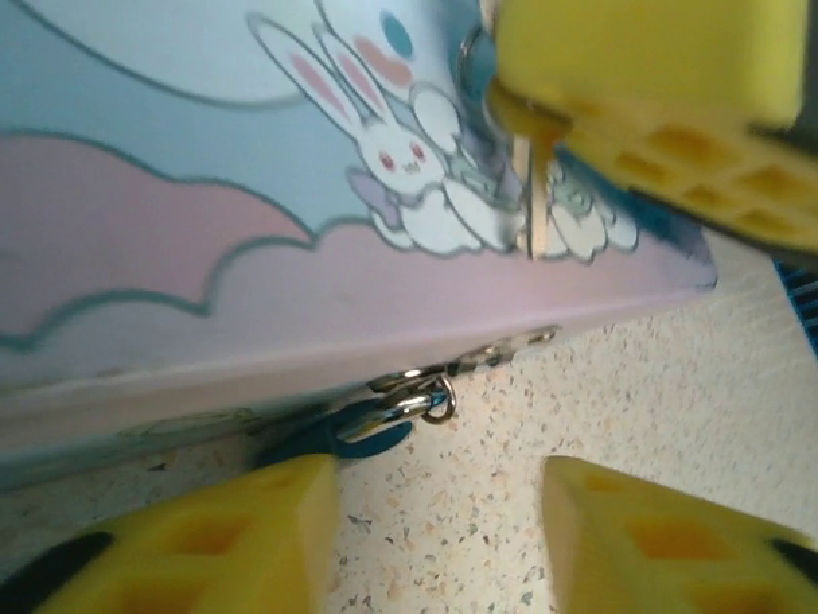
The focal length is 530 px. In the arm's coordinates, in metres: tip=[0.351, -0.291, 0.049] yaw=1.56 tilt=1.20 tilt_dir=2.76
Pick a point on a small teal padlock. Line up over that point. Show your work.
Small teal padlock: at (324, 436)
Going straight down, the gripper lands at: (319, 512)
Gap right in the image ≈ -0.007 m
Gap up in the image ≈ 0.014 m
Image right, in the arm's axes = (cos(yaw), sin(yaw)) = (cos(1.56), sin(1.56)) = (0.011, 1.000)
Image up, in the arm's axes = (-sin(yaw), cos(yaw)) = (-1.000, 0.011)
Move = gap right × image right + gap up × image up = -0.007 × (0.011, 1.000) + 0.014 × (-1.000, 0.011) = (-0.014, -0.007) m
New position = tip + move = (0.351, -0.291) + (-0.014, -0.007) = (0.337, -0.298) m
Length of the move = √((-0.014)² + (-0.007)²) = 0.016 m
Lined up before the move (within 0.02 m)? 0.016 < 0.02, so yes
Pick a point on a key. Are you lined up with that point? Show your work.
Key: at (532, 203)
Going straight down, the gripper lands at: (319, 512)
Gap right in the image ≈ -0.019 m, ignoring height (the point only appears right of the landing spot because of the viewpoint)
Gap up in the image ≈ 0.028 m
Image right, in the arm's axes = (cos(yaw), sin(yaw)) = (cos(1.56), sin(1.56)) = (0.011, 1.000)
Image up, in the arm's axes = (-sin(yaw), cos(yaw)) = (-1.000, 0.011)
Move = gap right × image right + gap up × image up = -0.019 × (0.011, 1.000) + 0.028 × (-1.000, 0.011) = (-0.028, -0.019) m
New position = tip + move = (0.351, -0.291) + (-0.028, -0.019) = (0.323, -0.310) m
Length of the move = √((-0.028)² + (-0.019)²) = 0.034 m
Lined up (within 0.02 m)? 0.034 ≥ 0.02, so no
